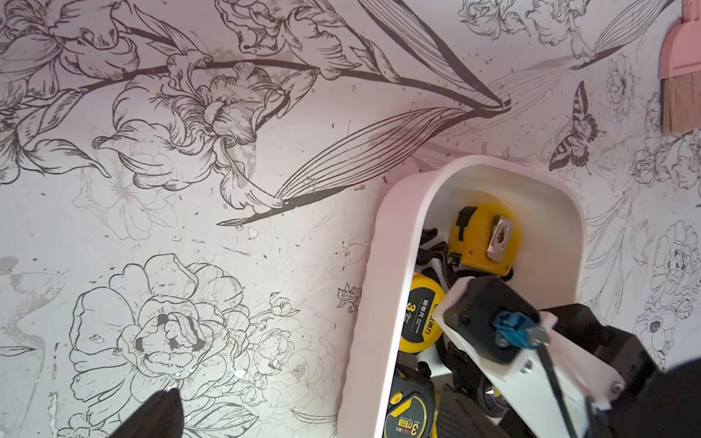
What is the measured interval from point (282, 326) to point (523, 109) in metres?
0.281

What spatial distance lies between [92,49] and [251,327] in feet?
0.607

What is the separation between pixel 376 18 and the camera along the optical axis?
0.252 metres

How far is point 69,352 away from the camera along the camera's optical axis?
180 mm

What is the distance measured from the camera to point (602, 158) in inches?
15.25

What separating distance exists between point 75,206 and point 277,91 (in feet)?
0.453

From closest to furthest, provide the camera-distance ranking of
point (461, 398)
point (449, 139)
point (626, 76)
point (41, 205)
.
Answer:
point (461, 398)
point (41, 205)
point (449, 139)
point (626, 76)

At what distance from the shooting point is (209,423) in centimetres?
22.1

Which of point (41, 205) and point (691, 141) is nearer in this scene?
point (41, 205)

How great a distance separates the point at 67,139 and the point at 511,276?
337 millimetres

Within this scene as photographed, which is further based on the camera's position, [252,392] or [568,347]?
[252,392]

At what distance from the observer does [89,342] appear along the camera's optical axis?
0.184 m

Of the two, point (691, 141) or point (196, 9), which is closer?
point (196, 9)

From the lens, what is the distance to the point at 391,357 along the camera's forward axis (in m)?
0.202

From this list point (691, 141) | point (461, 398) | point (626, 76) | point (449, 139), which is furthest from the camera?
point (691, 141)

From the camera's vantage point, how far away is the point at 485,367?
19.7 cm

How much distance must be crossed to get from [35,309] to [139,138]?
0.108 m

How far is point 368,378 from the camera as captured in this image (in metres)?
0.222

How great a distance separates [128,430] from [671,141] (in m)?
0.577

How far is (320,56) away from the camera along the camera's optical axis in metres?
0.235

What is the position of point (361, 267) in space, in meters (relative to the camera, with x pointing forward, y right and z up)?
(0.265, 0.007, -0.035)

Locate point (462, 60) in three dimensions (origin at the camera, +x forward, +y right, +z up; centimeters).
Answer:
(29.2, 9.1, 12.3)

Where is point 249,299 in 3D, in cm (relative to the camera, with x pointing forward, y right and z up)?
(22.6, -7.1, -5.2)
